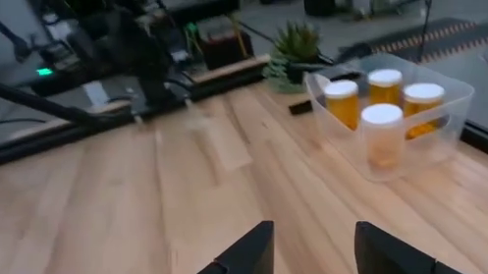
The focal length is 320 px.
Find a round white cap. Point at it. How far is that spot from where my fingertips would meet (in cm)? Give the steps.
Where the fingertips would meet: pixel (321, 233), depth ≈ 10.9 cm
Round white cap: pixel (342, 88), depth ≈ 43.5 cm
Ahead = object depth − fingertip depth = 43.5 − 10.9 = 32.6 cm
Right of the fingertips ≈ 6.0 cm
Down from the fingertips ≈ -14.2 cm
Straight-line distance = √(ahead² + right² + down²) = √(32.6² + 6.0² + (-14.2)²) = 36.1 cm
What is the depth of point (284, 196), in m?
0.387
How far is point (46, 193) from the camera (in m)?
0.495
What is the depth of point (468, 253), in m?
0.280
